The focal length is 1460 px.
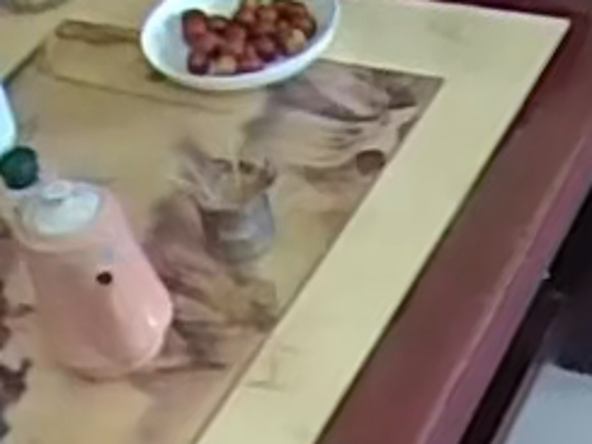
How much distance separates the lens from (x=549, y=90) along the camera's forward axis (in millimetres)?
1453

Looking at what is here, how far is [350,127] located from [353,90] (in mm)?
62

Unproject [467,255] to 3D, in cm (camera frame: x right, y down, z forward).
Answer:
(15.4, 3.1, 130.4)

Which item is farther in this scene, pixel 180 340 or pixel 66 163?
pixel 66 163

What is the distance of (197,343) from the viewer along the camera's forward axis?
125.4 centimetres

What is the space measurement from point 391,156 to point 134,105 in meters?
0.308

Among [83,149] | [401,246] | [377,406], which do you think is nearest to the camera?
[377,406]

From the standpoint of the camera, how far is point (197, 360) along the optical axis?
1241 mm

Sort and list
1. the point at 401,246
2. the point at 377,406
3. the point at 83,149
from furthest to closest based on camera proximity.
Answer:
the point at 83,149 → the point at 401,246 → the point at 377,406

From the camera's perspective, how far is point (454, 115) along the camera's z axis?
1.442m

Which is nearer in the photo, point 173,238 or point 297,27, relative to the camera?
point 173,238

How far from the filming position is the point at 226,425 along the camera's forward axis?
1144 mm

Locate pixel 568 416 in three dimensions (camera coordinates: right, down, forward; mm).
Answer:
(341, 244, 1801)

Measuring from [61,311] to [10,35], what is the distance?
0.555m

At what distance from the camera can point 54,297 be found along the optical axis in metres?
1.270

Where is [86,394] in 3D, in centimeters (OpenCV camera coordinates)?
(-17.1, 14.2, 122.5)

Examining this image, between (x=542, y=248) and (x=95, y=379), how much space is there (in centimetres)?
42.0

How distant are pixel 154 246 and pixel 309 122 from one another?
0.226 m

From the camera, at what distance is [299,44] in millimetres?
1585

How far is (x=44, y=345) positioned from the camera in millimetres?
1284

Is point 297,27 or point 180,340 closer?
point 180,340

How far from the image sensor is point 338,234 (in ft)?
4.443

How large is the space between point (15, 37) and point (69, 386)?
60.9 centimetres
